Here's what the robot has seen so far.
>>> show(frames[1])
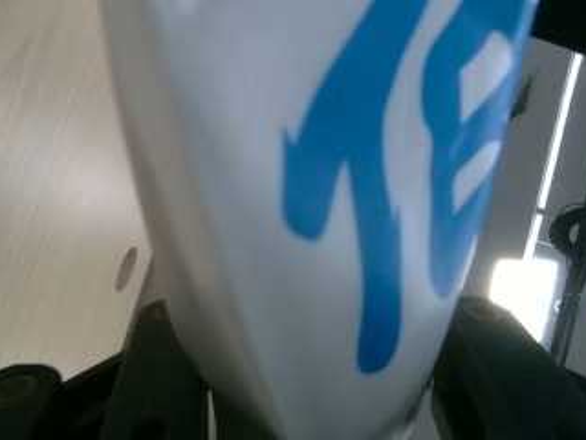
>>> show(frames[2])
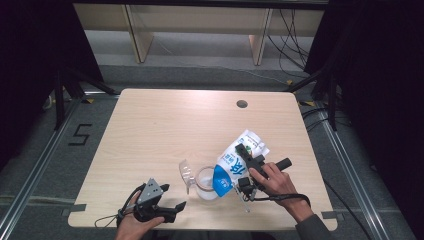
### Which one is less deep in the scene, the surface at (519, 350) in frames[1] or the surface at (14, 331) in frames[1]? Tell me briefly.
The surface at (519, 350) in frames[1], I think.

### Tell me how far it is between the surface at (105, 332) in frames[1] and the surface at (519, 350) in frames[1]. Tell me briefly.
It's about 17.3 in.

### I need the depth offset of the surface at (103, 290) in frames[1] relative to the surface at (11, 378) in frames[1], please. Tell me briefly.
By about 12.5 in.

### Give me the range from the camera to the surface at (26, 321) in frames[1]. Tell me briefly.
I'd say 9.7 in.

